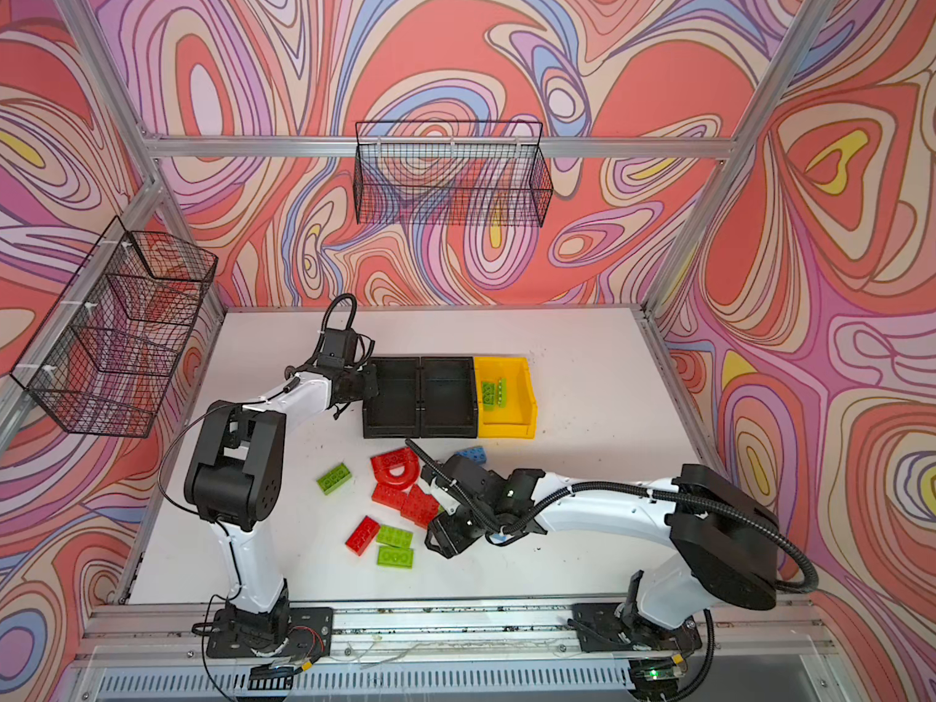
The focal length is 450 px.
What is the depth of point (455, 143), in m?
0.91
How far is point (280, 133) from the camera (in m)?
0.93
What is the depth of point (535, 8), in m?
0.79
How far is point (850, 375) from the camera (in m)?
0.70
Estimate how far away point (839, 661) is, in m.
0.73
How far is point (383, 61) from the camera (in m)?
0.84
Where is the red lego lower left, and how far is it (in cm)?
(367, 528), 83.9 cm
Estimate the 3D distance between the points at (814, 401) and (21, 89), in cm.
132.2
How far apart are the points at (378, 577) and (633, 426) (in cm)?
63.6
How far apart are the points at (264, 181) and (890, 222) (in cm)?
109.1
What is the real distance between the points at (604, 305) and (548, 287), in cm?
18.3
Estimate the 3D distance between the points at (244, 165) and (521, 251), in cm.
68.3
